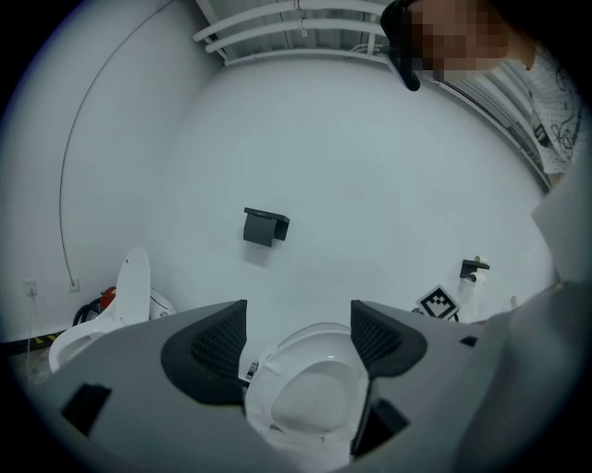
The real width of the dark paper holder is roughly thirteen centimetres.
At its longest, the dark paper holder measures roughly eighteen centimetres.
